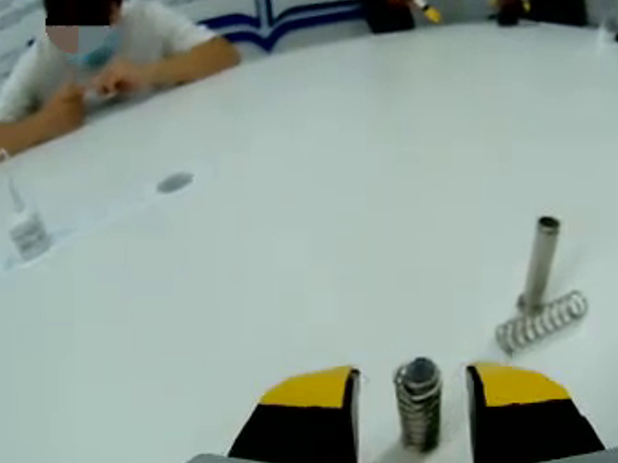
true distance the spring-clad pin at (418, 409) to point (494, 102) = 0.46 m
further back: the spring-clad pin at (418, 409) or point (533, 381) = the spring-clad pin at (418, 409)
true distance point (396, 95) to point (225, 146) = 0.26 m
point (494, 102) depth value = 0.45 m
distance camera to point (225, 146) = 0.45 m
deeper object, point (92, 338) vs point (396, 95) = point (396, 95)
